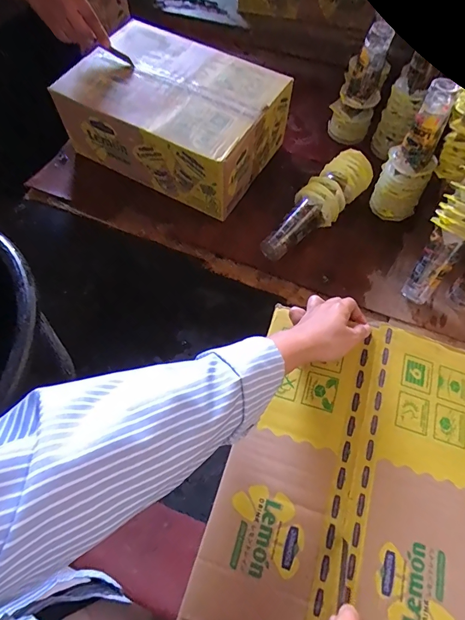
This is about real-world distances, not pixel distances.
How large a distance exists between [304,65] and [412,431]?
94.0cm

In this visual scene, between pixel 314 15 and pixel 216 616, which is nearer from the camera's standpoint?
pixel 216 616

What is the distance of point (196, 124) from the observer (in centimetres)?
60.4

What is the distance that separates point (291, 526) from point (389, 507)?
0.10 meters

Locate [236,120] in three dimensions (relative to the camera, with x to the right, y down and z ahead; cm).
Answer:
(0.7, -30.2, 60.9)

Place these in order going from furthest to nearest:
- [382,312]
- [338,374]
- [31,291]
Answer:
[382,312], [338,374], [31,291]

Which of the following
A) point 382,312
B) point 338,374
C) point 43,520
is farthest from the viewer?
point 382,312

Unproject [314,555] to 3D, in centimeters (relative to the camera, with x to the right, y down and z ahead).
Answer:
(7.3, 21.9, 33.9)

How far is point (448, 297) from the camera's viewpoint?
609 millimetres

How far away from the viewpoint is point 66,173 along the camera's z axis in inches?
29.65

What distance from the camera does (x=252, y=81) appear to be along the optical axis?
0.66m

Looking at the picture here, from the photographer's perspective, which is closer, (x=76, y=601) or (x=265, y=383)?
(x=265, y=383)

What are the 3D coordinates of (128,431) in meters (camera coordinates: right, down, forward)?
(-0.063, 0.074, 0.230)

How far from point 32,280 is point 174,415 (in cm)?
20.7

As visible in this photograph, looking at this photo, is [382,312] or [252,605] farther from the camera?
[382,312]

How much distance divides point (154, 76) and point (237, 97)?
0.504 feet

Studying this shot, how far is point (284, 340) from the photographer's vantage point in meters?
0.34

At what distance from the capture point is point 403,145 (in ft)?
1.97

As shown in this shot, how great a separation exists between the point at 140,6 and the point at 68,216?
2.142ft

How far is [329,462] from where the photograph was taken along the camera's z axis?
37.4 cm

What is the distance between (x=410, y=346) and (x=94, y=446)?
351mm

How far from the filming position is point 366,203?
698 mm

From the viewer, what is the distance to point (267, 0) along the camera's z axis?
90.9 centimetres
